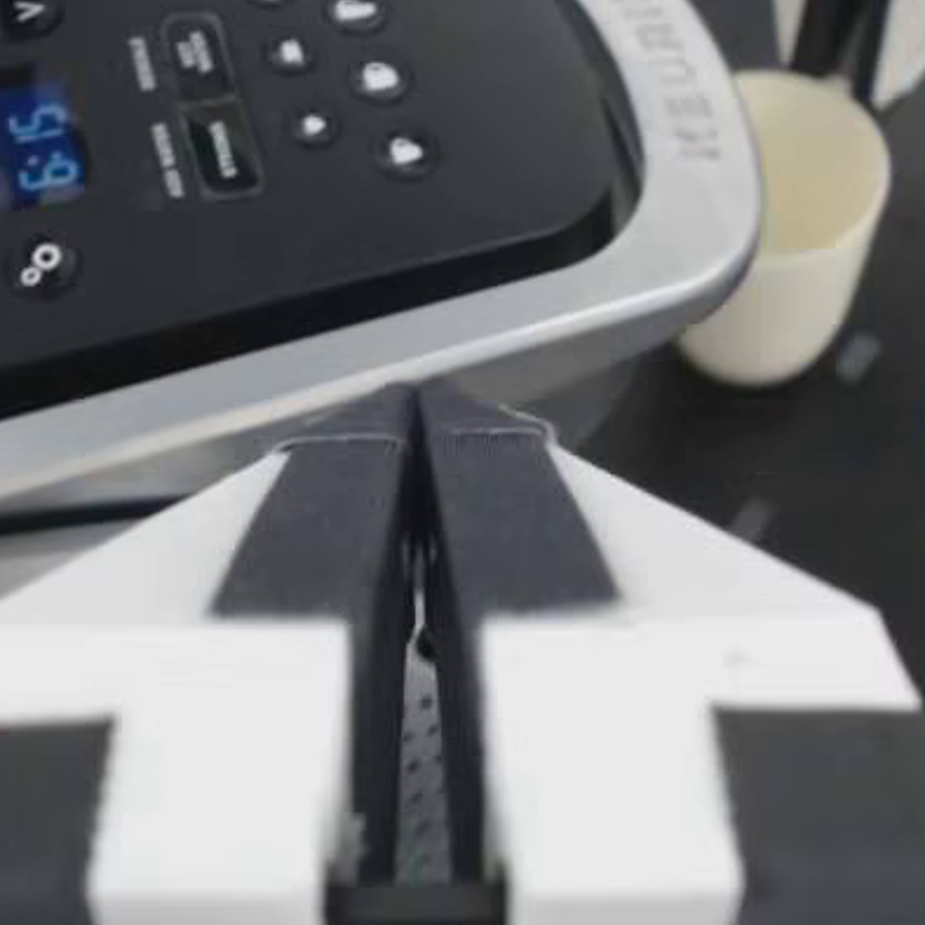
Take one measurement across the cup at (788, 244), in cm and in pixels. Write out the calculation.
True span ~ 11.1 cm
Edges: (757, 385), (825, 80)
Span in pixels = sqrt((825 - 757)**2 + (385 - 80)**2) = 312 px
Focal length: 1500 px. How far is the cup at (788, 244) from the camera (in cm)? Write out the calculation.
Depth = focal length * true span / span in pixels = 1500 * 11.1 / 312 = 53.4 cm
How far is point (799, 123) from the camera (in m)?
0.520
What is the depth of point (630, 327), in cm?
24.4
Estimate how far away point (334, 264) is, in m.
0.231
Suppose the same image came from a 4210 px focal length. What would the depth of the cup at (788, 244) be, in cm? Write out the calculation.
Depth = focal length * true span / span in pixels = 4210 * 11.1 / 312 = 149.8 cm
